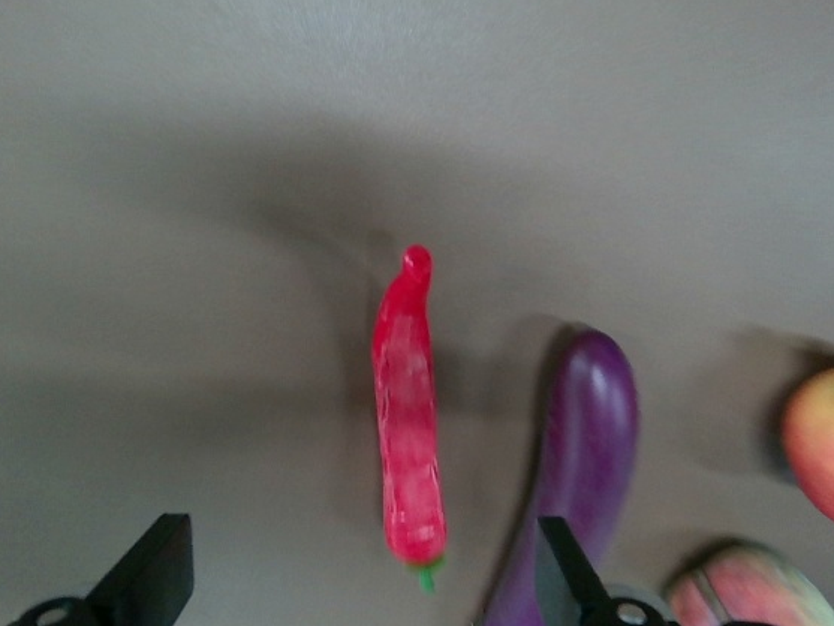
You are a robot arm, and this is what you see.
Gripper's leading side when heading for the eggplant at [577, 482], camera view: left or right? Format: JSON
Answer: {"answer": "right"}
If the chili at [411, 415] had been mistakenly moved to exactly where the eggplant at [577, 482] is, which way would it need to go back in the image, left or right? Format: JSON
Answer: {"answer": "left"}
